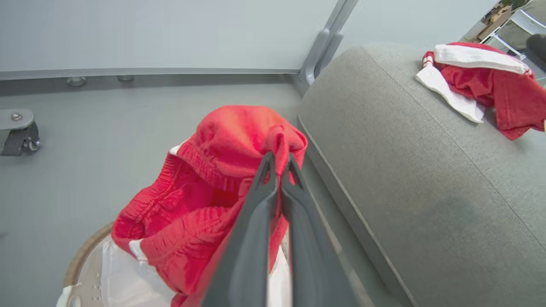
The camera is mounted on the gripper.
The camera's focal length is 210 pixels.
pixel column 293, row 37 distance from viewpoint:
63 cm
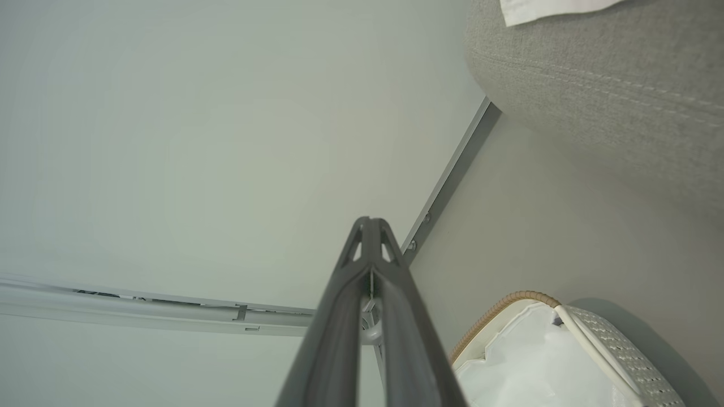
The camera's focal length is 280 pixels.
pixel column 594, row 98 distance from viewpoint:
17 cm
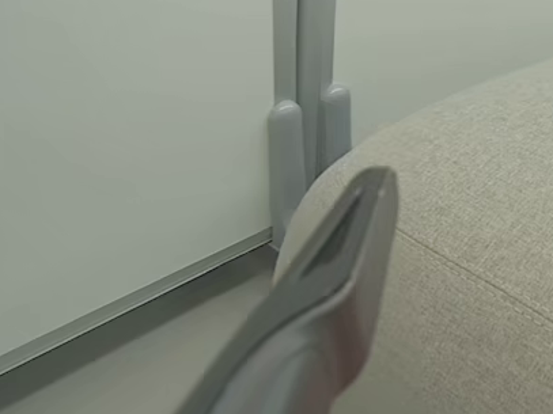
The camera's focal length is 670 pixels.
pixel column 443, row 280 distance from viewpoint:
38 cm
